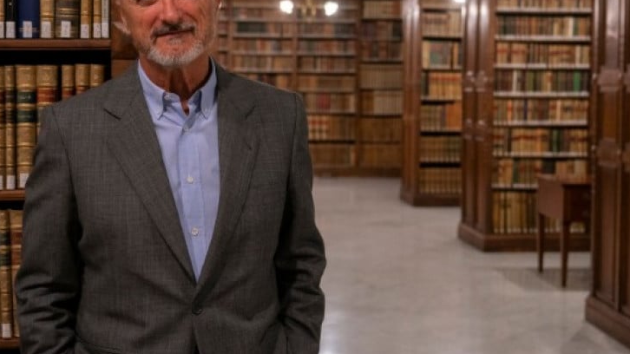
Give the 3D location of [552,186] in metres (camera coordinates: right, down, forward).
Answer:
(1.78, 0.07, 7.56)

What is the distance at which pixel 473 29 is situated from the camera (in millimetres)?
9562

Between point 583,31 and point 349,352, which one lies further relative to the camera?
point 583,31

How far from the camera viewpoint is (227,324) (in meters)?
1.91

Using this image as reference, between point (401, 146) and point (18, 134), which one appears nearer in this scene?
point (18, 134)

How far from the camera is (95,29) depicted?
2664 millimetres

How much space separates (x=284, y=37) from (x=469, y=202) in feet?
22.9

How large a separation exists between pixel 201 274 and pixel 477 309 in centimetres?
507

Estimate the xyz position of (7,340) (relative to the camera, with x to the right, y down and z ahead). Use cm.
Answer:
(-84, 44, 273)

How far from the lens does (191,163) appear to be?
196 cm

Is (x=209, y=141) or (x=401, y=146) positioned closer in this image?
(x=209, y=141)

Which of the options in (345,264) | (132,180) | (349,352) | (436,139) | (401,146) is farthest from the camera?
(401,146)

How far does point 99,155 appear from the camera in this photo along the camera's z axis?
1.92 m

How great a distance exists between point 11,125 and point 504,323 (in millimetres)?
4337

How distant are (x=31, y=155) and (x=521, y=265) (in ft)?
20.8

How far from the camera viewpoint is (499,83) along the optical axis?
9234mm

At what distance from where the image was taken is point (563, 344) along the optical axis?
19.1ft

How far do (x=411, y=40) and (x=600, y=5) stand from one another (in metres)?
6.54

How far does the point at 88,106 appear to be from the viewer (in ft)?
6.47

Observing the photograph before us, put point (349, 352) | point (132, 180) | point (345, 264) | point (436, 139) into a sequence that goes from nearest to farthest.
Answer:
1. point (132, 180)
2. point (349, 352)
3. point (345, 264)
4. point (436, 139)

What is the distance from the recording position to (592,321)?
632 centimetres

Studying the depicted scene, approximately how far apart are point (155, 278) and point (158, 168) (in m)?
0.21

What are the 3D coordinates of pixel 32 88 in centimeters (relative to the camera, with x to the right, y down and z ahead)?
(-75, -24, 266)
